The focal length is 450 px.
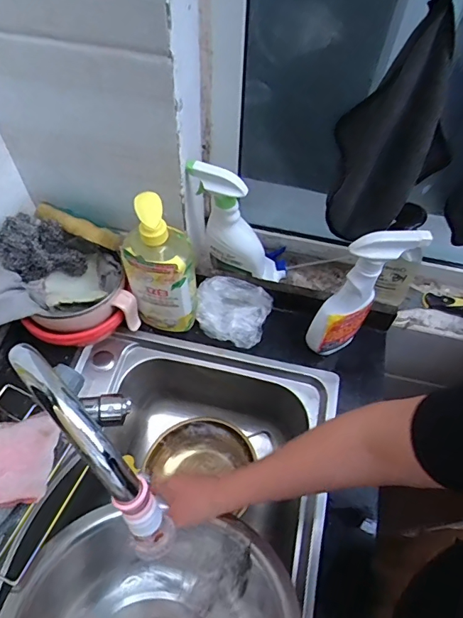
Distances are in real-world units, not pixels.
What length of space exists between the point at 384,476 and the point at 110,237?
48.3cm

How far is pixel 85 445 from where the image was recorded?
339 millimetres

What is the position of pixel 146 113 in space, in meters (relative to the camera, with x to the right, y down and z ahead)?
(-0.098, -0.227, 0.521)

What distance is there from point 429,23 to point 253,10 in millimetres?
602

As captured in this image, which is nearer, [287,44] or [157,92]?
[157,92]

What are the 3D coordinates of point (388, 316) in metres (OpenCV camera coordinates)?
(0.258, 0.012, 0.736)

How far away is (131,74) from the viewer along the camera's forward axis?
0.481 meters

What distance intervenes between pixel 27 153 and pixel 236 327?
0.402m

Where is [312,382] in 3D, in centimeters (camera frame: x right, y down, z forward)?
(12.8, 11.6, 71.1)

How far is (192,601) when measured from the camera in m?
0.544

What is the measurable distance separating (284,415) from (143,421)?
25.8 cm

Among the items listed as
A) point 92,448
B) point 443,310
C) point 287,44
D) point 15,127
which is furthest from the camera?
point 287,44

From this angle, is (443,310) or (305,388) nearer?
(305,388)

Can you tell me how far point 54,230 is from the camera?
63.6 centimetres

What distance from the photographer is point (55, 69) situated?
0.499 m

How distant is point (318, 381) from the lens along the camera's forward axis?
0.710 m

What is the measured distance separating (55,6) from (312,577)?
2.365 ft

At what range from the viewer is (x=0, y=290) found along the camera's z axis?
0.626 meters

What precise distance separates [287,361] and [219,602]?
0.337 m

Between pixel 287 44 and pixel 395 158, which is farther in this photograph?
pixel 287 44

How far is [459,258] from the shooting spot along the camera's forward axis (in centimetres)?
78.9

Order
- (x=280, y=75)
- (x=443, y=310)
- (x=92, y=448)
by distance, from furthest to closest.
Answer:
(x=280, y=75)
(x=443, y=310)
(x=92, y=448)

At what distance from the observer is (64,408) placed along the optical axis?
34.5 centimetres
